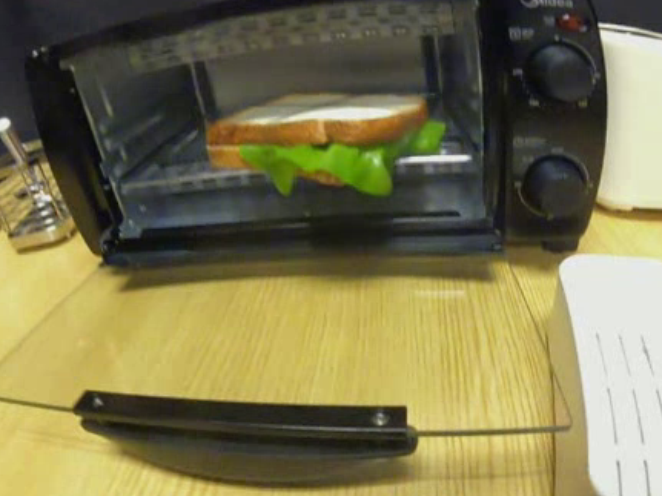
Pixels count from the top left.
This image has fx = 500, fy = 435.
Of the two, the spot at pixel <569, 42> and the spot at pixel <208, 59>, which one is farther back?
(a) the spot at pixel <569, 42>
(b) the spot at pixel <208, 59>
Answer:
(b) the spot at pixel <208, 59>
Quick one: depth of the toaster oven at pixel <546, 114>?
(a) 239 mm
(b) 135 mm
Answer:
(a) 239 mm
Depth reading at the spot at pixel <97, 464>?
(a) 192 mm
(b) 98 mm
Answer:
(a) 192 mm
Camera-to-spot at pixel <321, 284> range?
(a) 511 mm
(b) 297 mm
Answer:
(b) 297 mm
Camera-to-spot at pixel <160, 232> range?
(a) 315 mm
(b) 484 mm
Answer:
(a) 315 mm
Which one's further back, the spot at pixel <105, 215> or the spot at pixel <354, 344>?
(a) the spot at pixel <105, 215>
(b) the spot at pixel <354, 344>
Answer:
(a) the spot at pixel <105, 215>
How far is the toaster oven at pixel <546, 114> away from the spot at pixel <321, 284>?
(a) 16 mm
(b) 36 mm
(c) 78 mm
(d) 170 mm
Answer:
(d) 170 mm
